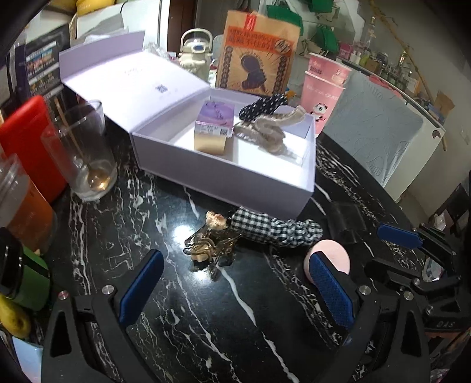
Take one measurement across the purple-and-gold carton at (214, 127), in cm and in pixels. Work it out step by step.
True size ≈ 5.0 cm
Opposite edges: (194, 126), (233, 129)
Apparent size = √((233 − 194)² + (129 − 126)²) = 39 px
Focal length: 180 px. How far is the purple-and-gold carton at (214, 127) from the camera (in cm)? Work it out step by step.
Distance = focal length × true size / apparent size = 180 × 5.0 / 39 = 23.1 cm
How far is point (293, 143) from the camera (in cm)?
31.3
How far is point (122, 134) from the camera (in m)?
0.285
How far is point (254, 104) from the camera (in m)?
0.260
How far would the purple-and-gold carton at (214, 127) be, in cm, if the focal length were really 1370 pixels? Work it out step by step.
Distance = focal length × true size / apparent size = 1370 × 5.0 / 39 = 175.6 cm
